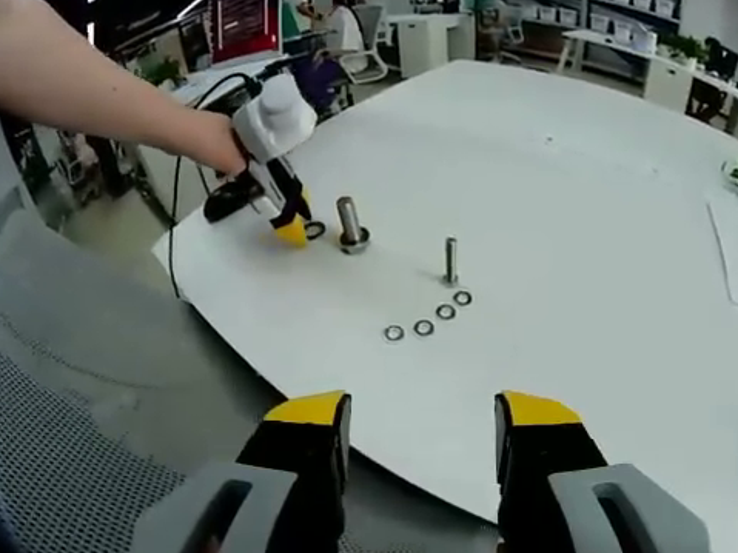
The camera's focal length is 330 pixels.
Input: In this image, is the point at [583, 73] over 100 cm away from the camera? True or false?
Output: true
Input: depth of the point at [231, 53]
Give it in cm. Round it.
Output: about 65 cm
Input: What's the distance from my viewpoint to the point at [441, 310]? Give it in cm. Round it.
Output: about 31 cm
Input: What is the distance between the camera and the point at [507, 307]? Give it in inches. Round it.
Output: about 12 in
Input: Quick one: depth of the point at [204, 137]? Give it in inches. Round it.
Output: about 11 in
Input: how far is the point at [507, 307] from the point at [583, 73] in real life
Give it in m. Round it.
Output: about 4.89 m
